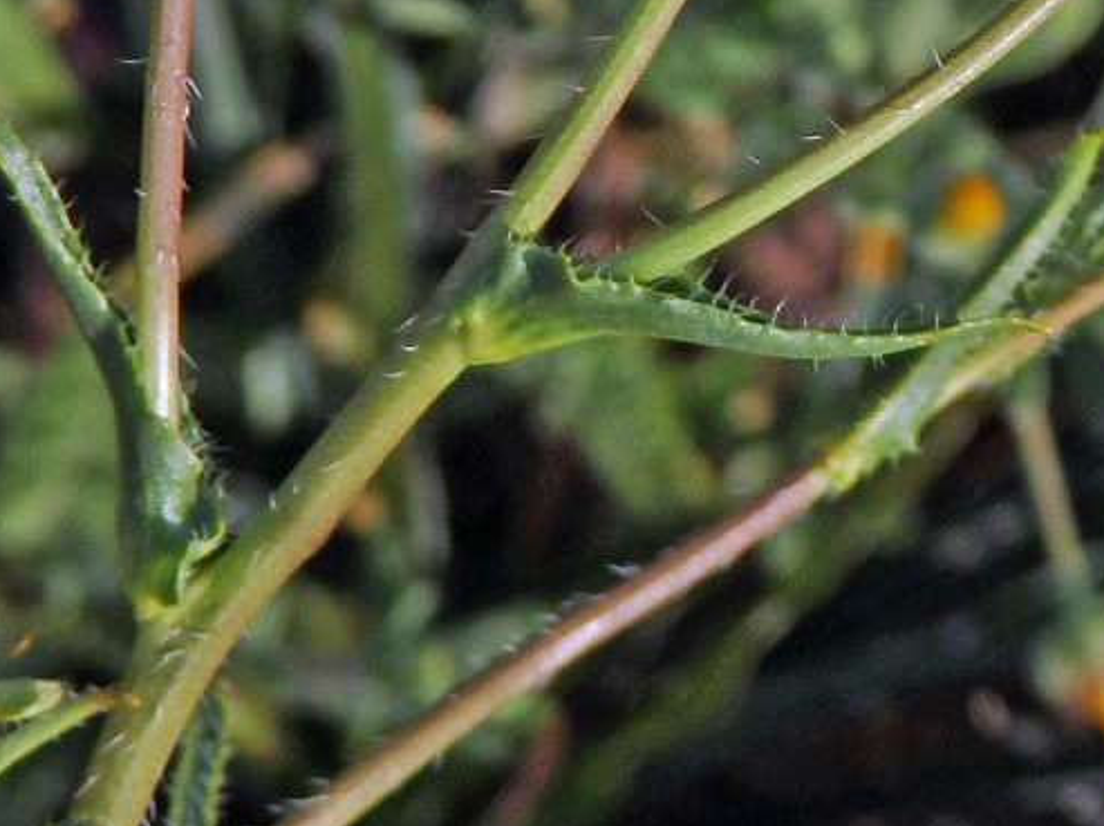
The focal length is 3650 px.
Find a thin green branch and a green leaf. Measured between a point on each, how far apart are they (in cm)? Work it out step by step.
Thin green branch: pixel (536, 677), depth ≈ 16.6 cm
Green leaf: pixel (648, 312), depth ≈ 15.2 cm
Offset in the image plane ≈ 1.9 cm
Depth offset = 16.6 − 15.2 = 1.4 cm
Distance = √(offset in the image plane² + depth offset²) = √(1.9² + 1.4²) = 2.4 cm
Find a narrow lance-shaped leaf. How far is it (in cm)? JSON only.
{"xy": [144, 442], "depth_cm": 16.0}
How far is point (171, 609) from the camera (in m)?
0.160
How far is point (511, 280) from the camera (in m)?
0.156
